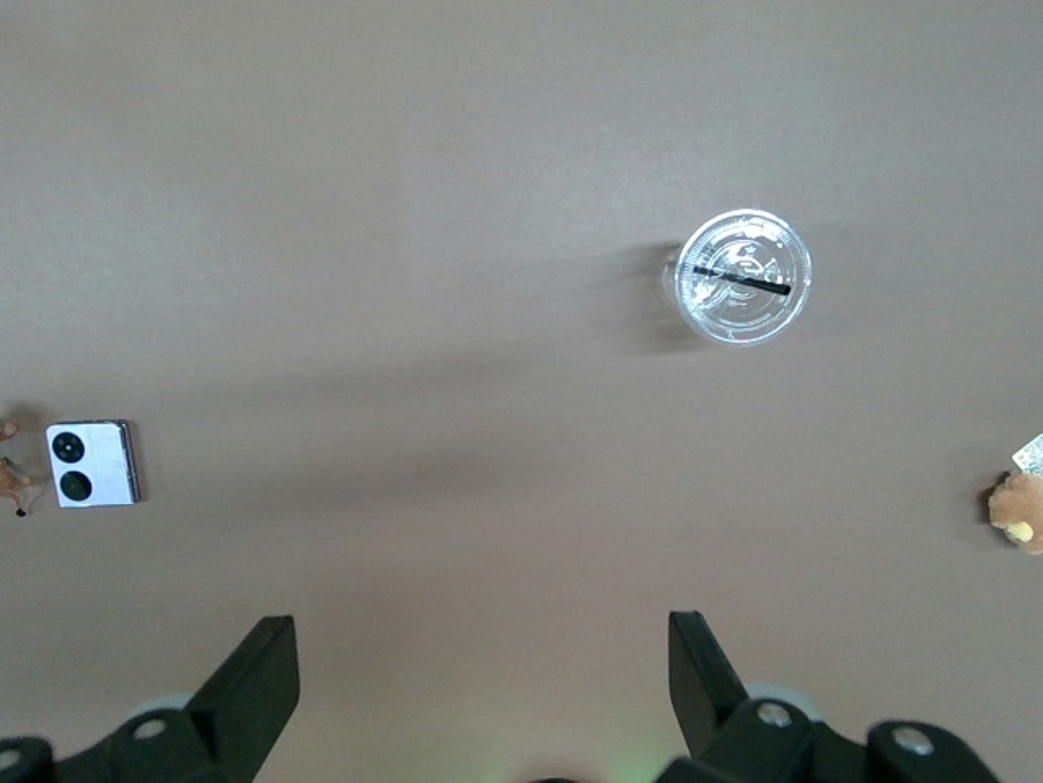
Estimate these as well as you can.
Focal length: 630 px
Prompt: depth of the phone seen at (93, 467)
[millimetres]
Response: About 618 mm.

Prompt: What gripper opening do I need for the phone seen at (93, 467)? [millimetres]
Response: About 81 mm.

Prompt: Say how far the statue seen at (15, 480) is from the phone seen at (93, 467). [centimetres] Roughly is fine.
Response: About 8 cm.

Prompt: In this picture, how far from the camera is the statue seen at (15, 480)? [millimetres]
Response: About 622 mm.

